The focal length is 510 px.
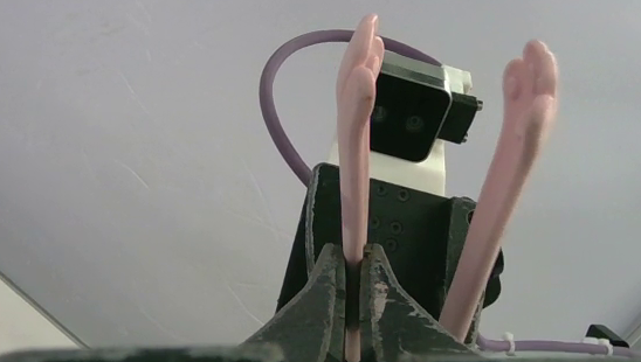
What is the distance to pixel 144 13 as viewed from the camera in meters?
0.666

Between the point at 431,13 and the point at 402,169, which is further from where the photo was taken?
the point at 431,13

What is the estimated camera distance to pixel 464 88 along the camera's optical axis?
23.9cm

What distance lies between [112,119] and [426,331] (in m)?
0.661

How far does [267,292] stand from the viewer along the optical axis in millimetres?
692

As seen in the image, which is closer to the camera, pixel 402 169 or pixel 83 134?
pixel 402 169

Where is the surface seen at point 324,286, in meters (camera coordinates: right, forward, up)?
(0.001, 0.107, -0.022)

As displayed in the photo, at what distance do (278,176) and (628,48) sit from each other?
52.6cm

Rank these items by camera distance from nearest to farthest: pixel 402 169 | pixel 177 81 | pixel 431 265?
pixel 431 265
pixel 402 169
pixel 177 81

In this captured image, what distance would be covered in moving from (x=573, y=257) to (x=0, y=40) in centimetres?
81.9

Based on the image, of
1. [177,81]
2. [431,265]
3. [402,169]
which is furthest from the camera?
[177,81]

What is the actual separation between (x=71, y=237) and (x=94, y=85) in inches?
7.80

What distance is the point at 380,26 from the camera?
0.675 m

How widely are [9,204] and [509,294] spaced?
2.234 feet

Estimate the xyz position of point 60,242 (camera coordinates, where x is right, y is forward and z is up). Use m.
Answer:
(-0.335, 0.679, -0.080)

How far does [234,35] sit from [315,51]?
4.18 inches

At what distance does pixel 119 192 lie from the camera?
678mm

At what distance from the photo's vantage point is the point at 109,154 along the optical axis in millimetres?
675

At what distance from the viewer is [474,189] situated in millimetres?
694

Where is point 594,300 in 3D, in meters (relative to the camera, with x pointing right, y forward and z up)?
(0.405, 0.710, -0.177)

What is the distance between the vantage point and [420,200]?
0.224 m

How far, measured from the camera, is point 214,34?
67.0 cm
